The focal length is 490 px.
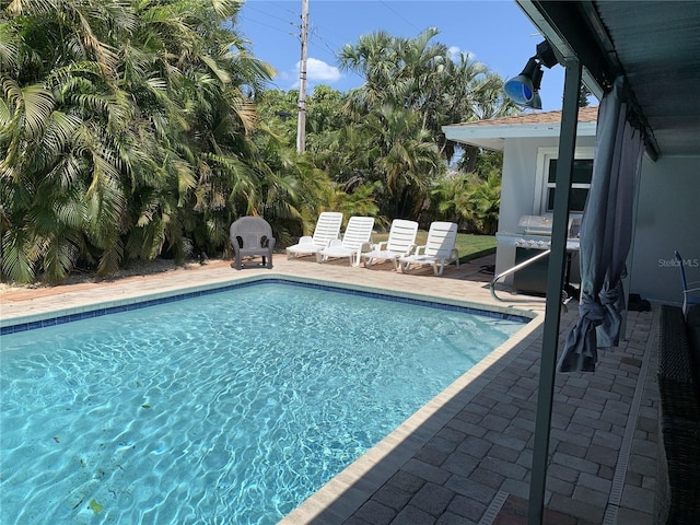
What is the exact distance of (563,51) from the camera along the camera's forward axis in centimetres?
230

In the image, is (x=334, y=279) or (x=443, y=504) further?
(x=334, y=279)

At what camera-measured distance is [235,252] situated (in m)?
11.3

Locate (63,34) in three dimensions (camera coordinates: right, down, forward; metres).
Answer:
(-5.18, -4.13, 8.91)

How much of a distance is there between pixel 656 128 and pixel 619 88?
3.10 meters

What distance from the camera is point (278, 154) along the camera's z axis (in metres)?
13.8

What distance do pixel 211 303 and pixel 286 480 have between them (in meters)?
5.89

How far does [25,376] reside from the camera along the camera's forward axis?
564cm

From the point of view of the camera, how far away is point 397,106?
21.8 metres

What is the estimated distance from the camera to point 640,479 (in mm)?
3209

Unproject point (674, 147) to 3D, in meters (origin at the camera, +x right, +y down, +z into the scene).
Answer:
(4.82, -1.71, 7.30)

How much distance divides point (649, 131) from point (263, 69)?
10.1 metres

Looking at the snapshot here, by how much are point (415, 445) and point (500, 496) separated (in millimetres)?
729

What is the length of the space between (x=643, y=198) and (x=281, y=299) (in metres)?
6.92

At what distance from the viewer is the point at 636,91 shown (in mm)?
3713

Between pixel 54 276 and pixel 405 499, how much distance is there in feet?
27.2

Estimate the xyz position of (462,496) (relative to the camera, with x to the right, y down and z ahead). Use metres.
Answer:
(0.68, 1.42, 2.99)

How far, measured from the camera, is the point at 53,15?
8.42m

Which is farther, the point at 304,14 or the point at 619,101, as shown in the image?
the point at 304,14

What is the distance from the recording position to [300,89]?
2003 cm

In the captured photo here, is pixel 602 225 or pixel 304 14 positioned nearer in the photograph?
pixel 602 225

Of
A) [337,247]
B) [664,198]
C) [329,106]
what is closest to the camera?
[664,198]

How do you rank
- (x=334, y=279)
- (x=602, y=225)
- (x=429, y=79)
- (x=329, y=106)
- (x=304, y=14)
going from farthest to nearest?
(x=329, y=106), (x=429, y=79), (x=304, y=14), (x=334, y=279), (x=602, y=225)
